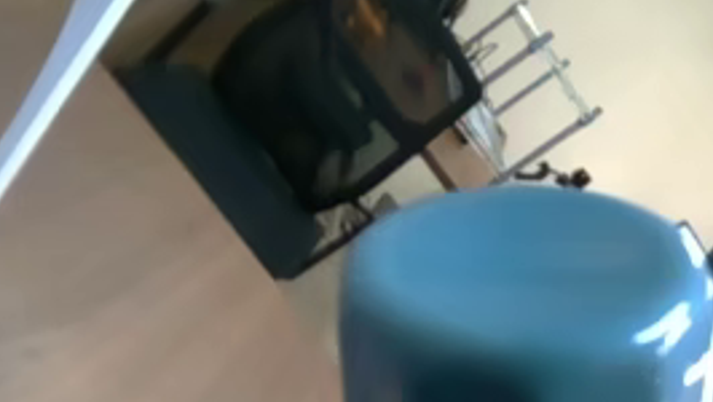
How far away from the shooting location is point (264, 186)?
6.280 ft

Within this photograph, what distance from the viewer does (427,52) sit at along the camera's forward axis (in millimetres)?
1891

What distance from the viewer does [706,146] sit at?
13.822 feet

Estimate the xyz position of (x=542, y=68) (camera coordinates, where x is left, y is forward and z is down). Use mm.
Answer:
(-905, 4172, -630)

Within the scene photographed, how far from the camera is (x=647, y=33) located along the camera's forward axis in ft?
13.71

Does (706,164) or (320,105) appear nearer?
(320,105)

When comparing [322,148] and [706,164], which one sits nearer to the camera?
[322,148]

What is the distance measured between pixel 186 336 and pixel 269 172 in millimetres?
1221

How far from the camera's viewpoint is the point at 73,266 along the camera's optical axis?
71.1 centimetres

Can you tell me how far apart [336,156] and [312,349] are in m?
1.02

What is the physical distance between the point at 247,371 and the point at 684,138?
151.42 inches

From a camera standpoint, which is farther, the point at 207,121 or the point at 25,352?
the point at 207,121

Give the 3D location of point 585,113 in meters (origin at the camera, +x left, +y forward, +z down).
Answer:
(-1.117, 4.162, -0.419)

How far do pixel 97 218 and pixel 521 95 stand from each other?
11.816ft

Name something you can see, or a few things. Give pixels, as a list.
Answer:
- plunger cap [529,330]

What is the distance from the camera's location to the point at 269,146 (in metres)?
1.96

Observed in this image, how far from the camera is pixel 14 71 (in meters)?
0.82

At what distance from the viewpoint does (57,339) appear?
64.2cm
